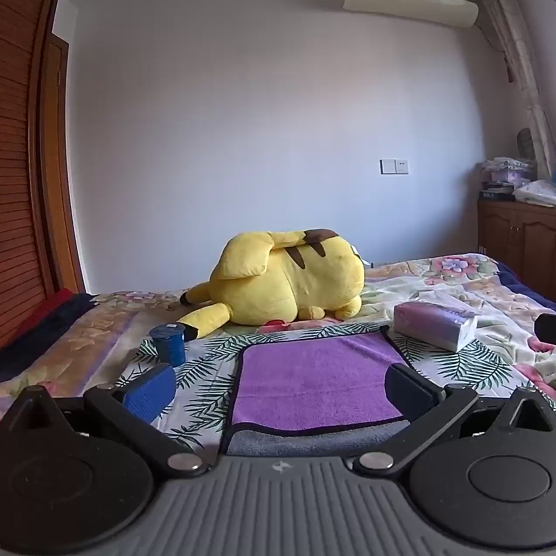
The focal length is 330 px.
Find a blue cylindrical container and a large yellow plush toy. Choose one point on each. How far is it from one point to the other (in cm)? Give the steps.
Blue cylindrical container: at (166, 336), depth ≈ 53.8 cm
Large yellow plush toy: at (305, 274), depth ≈ 76.4 cm
Gap in the image plane ≈ 28.0 cm
Depth gap = 76.4 - 53.8 = 22.6 cm
Straight-line distance = √(gap in the image plane² + depth gap²) = √(28.0² + 22.6²) = 36.0 cm
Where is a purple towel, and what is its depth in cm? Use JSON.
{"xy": [314, 383], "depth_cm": 47.2}
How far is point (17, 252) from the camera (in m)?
0.644
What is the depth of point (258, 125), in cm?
157.6
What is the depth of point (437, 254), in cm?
179.5
